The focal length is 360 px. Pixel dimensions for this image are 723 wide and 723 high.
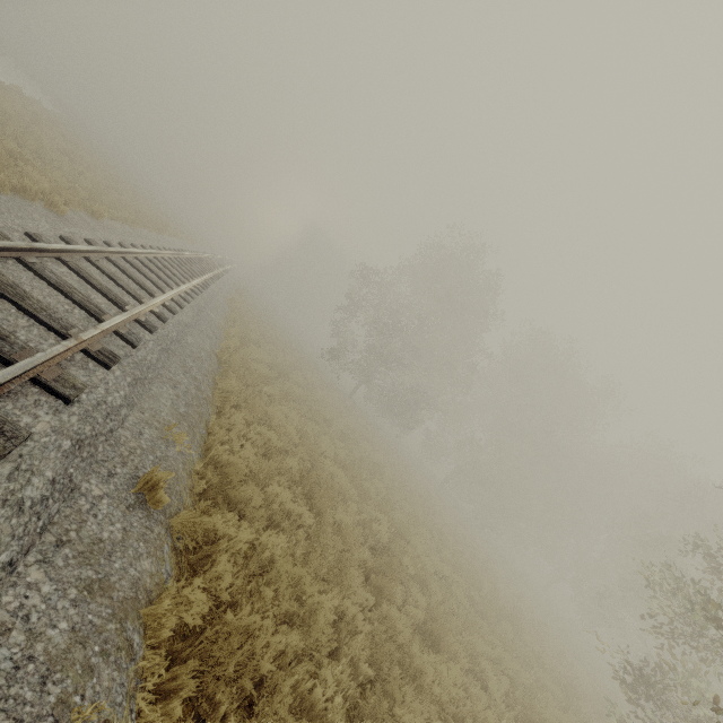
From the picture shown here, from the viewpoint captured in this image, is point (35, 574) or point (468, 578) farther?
point (468, 578)

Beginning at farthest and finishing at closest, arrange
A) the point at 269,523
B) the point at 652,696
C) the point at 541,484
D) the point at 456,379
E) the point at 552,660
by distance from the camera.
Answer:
1. the point at 541,484
2. the point at 456,379
3. the point at 552,660
4. the point at 652,696
5. the point at 269,523

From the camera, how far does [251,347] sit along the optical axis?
1516 cm

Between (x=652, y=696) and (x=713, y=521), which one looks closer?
(x=652, y=696)

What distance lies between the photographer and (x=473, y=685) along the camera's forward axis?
275 inches

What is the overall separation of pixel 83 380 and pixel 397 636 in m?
6.04

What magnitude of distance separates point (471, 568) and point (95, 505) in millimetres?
15725

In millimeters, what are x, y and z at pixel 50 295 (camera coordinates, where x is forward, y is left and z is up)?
(5254, 4523, 960)

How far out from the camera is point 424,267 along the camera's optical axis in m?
29.8

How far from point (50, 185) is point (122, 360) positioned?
8.28 meters

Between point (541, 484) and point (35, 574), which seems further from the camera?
point (541, 484)

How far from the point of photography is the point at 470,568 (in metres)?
15.2

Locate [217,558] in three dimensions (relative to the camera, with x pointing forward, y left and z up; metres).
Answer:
(4.05, 1.61, -2.21)

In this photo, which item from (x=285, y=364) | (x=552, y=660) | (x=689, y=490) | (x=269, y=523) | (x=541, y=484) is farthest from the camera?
(x=541, y=484)

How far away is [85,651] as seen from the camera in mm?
2365

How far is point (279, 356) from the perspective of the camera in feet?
69.1

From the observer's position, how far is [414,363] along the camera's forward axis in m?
33.0

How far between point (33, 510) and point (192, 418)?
3.50 m

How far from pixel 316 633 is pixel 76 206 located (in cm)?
1313

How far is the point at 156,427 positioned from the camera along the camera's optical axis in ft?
16.5

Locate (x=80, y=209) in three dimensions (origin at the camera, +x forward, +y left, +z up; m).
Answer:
(11.33, 8.80, 4.76)
